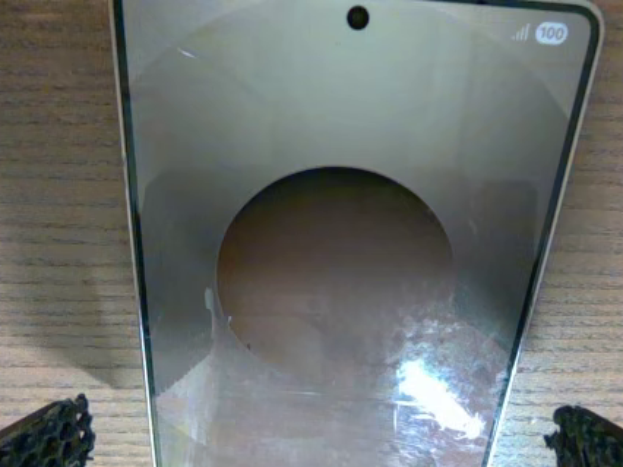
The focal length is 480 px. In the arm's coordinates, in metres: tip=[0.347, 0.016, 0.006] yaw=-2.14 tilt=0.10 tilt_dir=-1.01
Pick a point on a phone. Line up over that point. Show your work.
Phone: pixel (350, 131)
Spot straight below the gripper: (326, 387)
Gap right in the image ≈ 0.005 m
Gap up in the image ≈ 0.057 m
Image right, in the arm's axes = (cos(yaw), sin(yaw)) = (cos(-2.14), sin(-2.14)) = (-0.539, -0.842)
Image up, in the arm's axes = (-sin(yaw), cos(yaw)) = (0.842, -0.539)
Move = gap right · image right + gap up · image up = 0.005 · (-0.539, -0.842) + 0.057 · (0.842, -0.539) = (0.045, -0.035) m
Target = tip + move = (0.347, 0.016) + (0.045, -0.035) = (0.392, -0.019) m
Length of the move = √(0.045² + (-0.035)²) = 0.057 m
Lined up before moving (within 0.02 m)? 0.057 ≥ 0.02, so no
